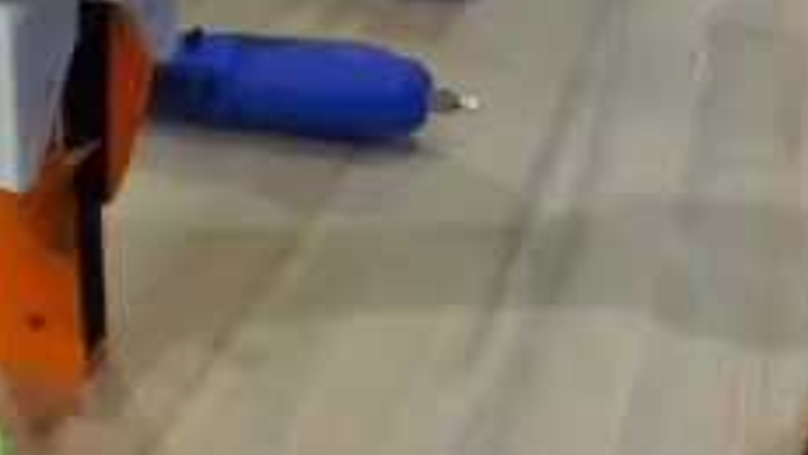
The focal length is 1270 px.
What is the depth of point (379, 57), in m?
0.599
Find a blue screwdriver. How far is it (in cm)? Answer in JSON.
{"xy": [316, 89], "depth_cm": 59.8}
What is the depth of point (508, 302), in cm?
51.2
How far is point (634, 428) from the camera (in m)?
0.448
